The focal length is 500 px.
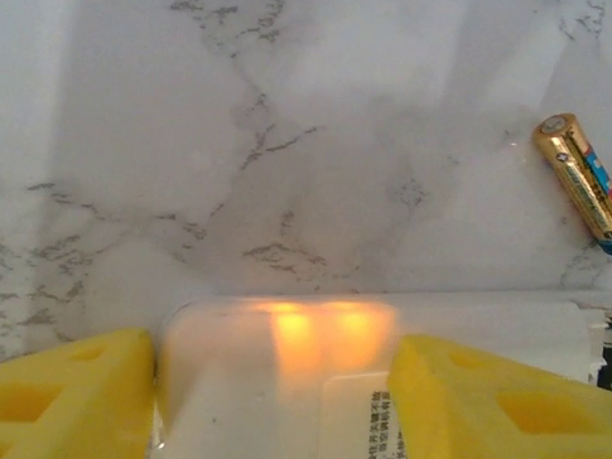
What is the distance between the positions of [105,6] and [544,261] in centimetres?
12.0

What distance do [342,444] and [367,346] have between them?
0.061ft

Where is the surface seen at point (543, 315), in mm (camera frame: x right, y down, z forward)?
(52, 19, 113)

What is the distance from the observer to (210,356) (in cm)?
8.4

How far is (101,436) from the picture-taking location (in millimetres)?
70

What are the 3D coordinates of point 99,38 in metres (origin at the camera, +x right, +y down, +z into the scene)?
(-0.036, -0.033, 0.081)

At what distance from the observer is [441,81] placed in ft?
0.370

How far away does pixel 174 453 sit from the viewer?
0.275ft

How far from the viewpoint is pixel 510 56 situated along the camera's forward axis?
12.1 cm

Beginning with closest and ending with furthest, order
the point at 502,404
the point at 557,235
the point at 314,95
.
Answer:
the point at 502,404 → the point at 314,95 → the point at 557,235

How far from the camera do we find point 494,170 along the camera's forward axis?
123 mm

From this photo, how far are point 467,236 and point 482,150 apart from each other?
21 millimetres

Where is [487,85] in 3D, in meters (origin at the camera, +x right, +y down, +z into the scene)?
(0.043, -0.035, 0.119)

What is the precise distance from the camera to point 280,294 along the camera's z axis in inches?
4.01

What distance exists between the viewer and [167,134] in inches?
3.48

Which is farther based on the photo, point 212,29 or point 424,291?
point 424,291

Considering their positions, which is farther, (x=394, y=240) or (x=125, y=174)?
(x=394, y=240)

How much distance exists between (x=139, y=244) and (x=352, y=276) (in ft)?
0.150

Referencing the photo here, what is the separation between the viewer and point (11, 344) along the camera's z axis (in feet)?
0.267

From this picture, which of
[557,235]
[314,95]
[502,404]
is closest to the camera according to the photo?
[502,404]

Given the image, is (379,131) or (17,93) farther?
(379,131)

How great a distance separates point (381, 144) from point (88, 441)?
78 millimetres

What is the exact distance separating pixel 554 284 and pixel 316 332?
0.259ft
